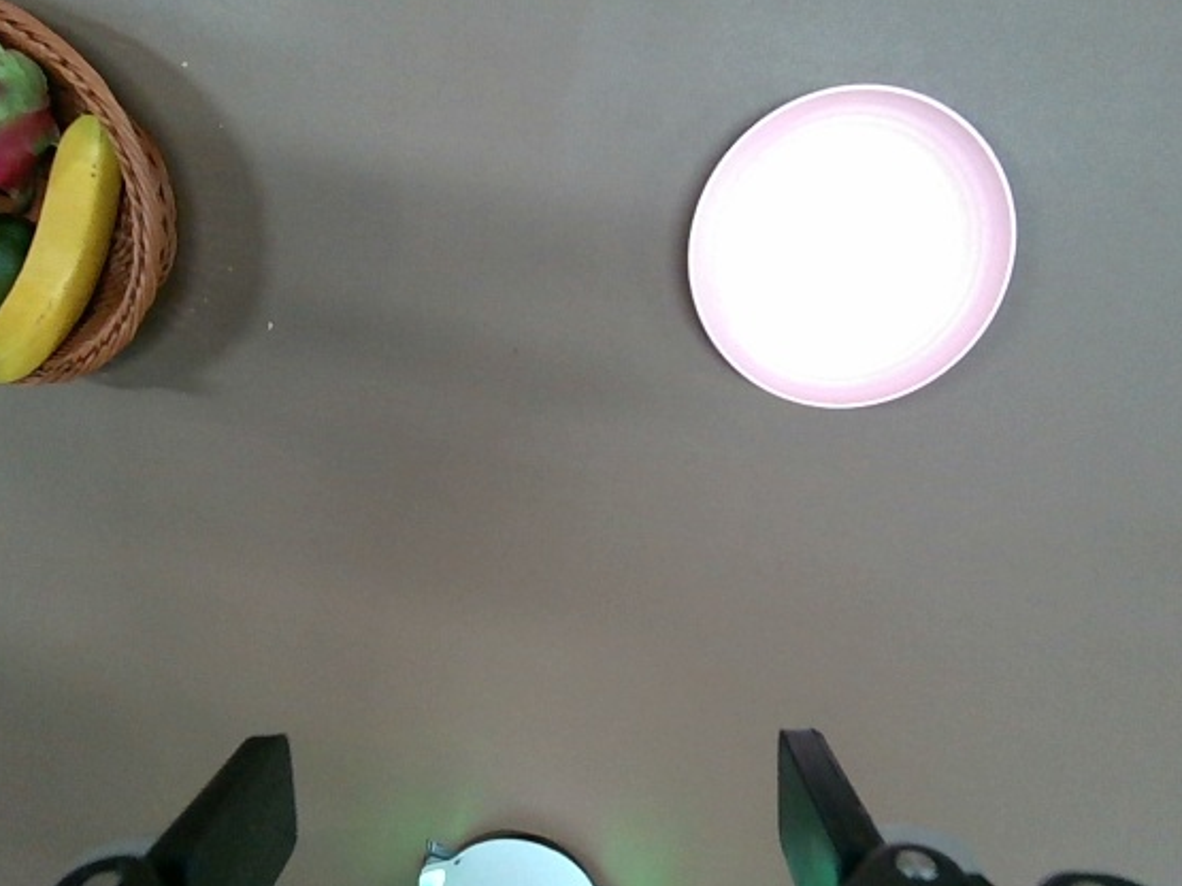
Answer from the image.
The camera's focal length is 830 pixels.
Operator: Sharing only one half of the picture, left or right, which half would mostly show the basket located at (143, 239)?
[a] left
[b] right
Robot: a
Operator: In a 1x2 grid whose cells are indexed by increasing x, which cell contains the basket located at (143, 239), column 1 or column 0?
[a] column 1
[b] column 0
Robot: b
